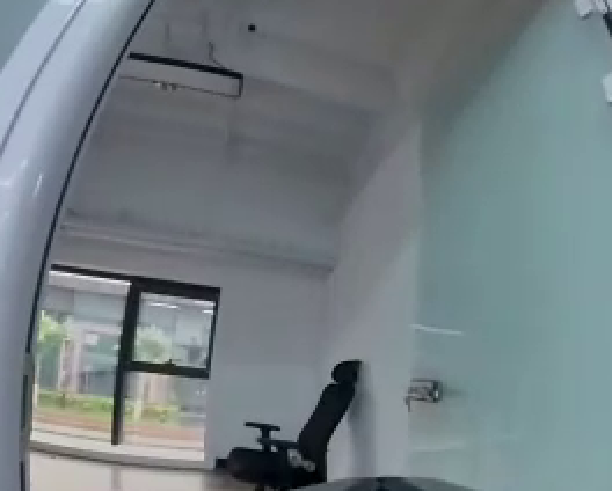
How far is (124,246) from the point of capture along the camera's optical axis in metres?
3.60

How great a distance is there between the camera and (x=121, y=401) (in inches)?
131.65

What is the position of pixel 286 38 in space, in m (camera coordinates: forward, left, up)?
(2.563, 0.188, 1.576)

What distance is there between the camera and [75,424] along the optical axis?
3227 millimetres

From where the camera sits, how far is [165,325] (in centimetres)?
361.9

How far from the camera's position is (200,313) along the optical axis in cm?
367.2

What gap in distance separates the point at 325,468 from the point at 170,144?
3.44 m

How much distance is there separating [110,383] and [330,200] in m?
3.04

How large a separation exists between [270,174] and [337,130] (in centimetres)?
84.2

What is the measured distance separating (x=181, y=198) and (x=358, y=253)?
6.433 ft

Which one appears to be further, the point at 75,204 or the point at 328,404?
the point at 75,204

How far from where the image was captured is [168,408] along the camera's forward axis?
3400mm

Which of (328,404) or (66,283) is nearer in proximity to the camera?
(328,404)

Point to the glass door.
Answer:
[545,332]

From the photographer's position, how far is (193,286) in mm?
3574

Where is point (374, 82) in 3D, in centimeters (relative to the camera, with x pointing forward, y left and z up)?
(276.1, -51.9, 135.2)

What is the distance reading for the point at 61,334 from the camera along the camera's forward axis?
11.359 feet

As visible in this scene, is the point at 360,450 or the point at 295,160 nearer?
the point at 360,450
